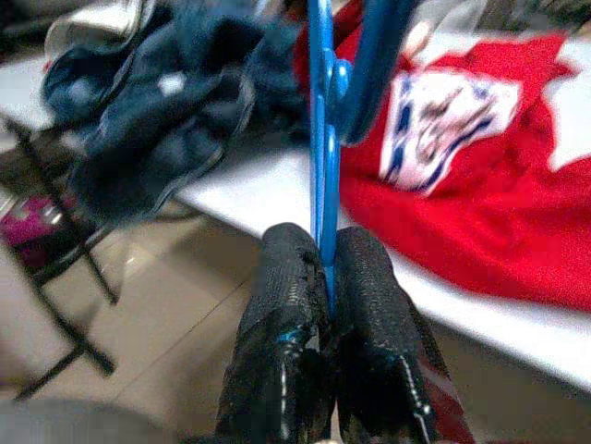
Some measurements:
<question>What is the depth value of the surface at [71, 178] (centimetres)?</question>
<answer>I'd estimate 34.5 cm.</answer>
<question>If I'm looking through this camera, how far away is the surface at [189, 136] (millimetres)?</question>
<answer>About 379 mm from the camera.</answer>
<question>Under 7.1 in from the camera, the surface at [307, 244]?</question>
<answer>Yes</answer>
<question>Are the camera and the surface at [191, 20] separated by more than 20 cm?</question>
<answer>Yes</answer>
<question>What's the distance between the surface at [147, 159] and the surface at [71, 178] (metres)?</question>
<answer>Somewhere around 0.068 m.</answer>
